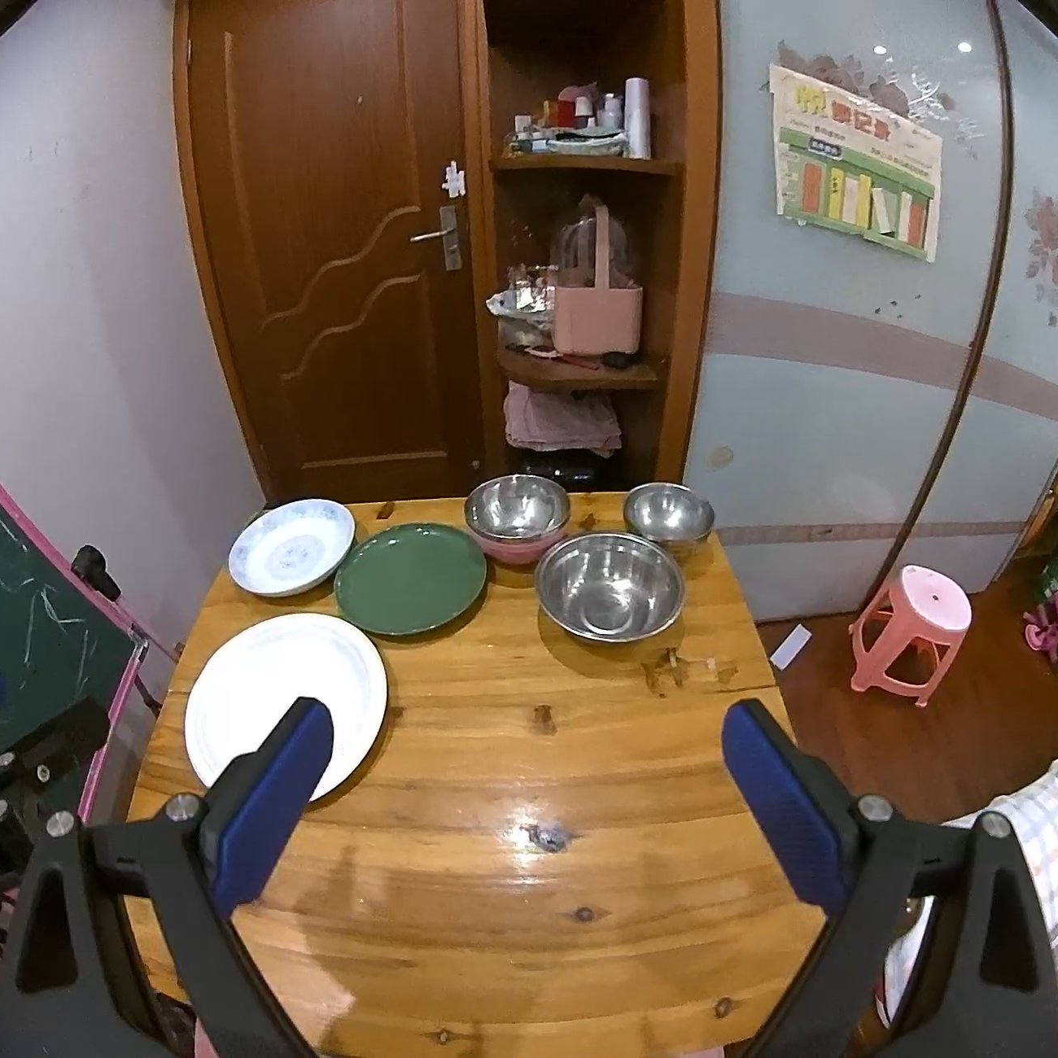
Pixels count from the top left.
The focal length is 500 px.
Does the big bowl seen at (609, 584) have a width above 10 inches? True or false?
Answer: False
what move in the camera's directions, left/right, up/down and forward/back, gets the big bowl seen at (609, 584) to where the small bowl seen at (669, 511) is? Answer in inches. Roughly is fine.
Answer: Right 3 inches / up 3 inches / forward 2 inches
